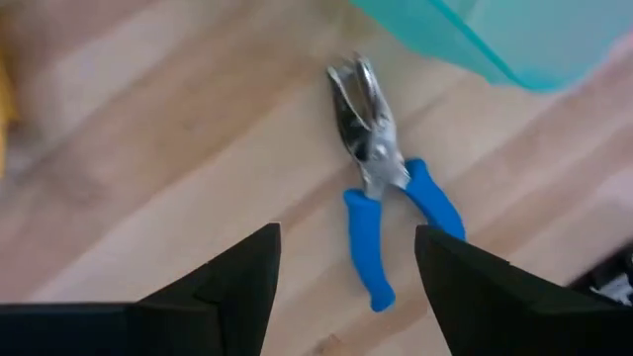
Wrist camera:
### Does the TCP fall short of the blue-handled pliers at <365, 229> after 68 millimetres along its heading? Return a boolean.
False

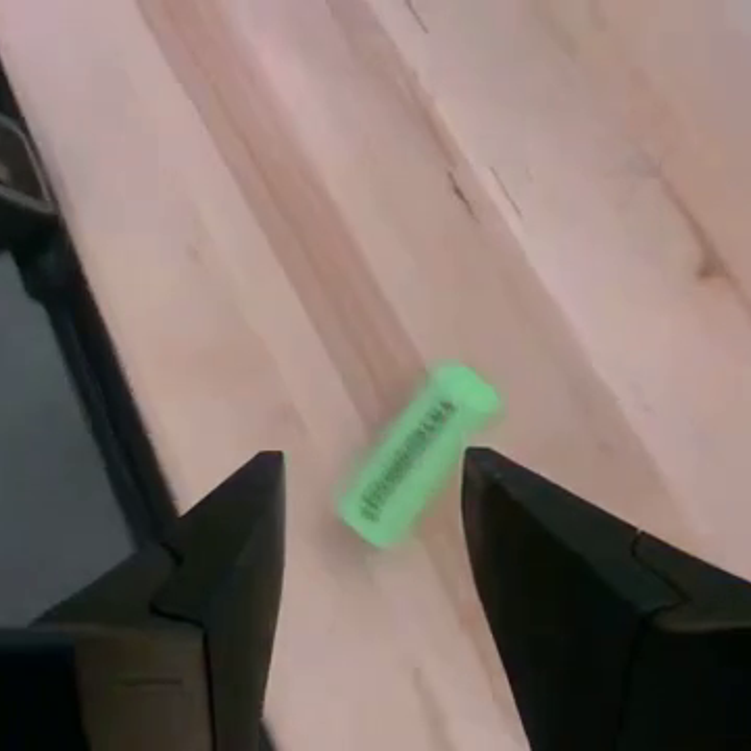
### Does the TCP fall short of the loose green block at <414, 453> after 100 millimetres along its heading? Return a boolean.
False

